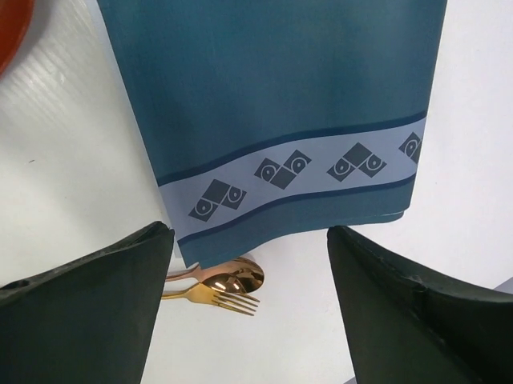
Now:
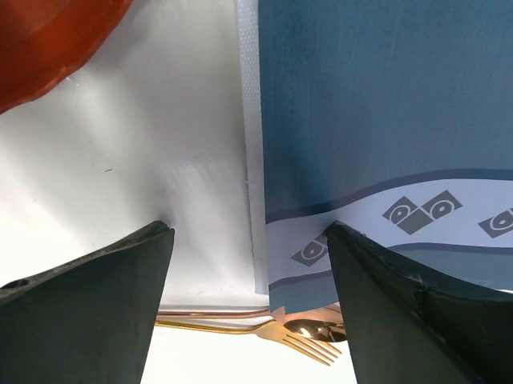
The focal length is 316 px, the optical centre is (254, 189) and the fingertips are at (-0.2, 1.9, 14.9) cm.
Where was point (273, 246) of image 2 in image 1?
[171, 205]
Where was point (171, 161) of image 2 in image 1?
[79, 149]
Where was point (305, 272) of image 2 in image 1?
[205, 227]
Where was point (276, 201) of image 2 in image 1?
[162, 167]
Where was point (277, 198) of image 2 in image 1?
[162, 164]
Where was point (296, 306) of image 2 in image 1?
[207, 261]
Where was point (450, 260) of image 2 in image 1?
[320, 205]
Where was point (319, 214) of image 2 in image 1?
[199, 174]
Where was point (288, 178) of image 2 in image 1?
[166, 147]
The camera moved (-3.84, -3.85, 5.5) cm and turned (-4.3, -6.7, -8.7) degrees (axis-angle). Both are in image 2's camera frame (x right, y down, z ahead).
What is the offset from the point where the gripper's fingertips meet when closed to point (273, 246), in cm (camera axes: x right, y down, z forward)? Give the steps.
In image 1: (171, 205)
Lens distortion: small
With the camera's turn undone = (171, 205) rotated by (4.3, 6.7, 8.7) degrees = (210, 172)
Parallax in y = 172 − 246 = -74 px
Pixels from centre = 172 − 189 = -17 px
Depth = (focal length × move down − pixels from centre × move ahead) ÷ parallax = (316 × (-3.85) − (-17) × 5.5) ÷ (-74) = (-1216.6 − (-93.5)) ÷ (-74) = -1123.1 ÷ (-74) = 15.2 cm
Right of the camera = (x − centre x) × depth ÷ focal length = (273 − 254) × 15.2 ÷ 316 = 0.9 cm
Down from the camera = (y − centre y) × depth ÷ focal length = (246 − 189) × 15.2 ÷ 316 = 2.7 cm
From the fingertips = (right, down, depth) − fingertips = (0.9, 2.7, 15.2) − (-0.2, 1.9, 14.9) = (1.1, 0.8, 0.3) cm
Between the fingers? yes
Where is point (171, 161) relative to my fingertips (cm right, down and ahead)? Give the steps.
In image 1: (79, 149)
Lens distortion: small
With the camera's turn undone = (79, 149) rotated by (4.3, 6.7, 8.7) degrees = (132, 105)
Parallax in y = 105 − 161 = -56 px
Pixels from centre = 105 − 189 = -84 px
Depth = (focal length × move down − pixels from centre × move ahead) ÷ parallax = (316 × (-3.85) − (-84) × 5.5) ÷ (-56) = (-1216.6 − (-462)) ÷ (-56) = -754.6 ÷ (-56) = 13.5 cm
Right of the camera = (x − centre x) × depth ÷ focal length = (171 − 254) × 13.5 ÷ 316 = -3.5 cm
Down from the camera = (y − centre y) × depth ÷ focal length = (161 − 189) × 13.5 ÷ 316 = -1.2 cm
From the fingertips = (right, down, depth) − fingertips = (-3.5, -1.2, 13.5) − (-0.2, 1.9, 14.9) = (-3.3, -3.1, -1.4) cm
Between the fingers? no
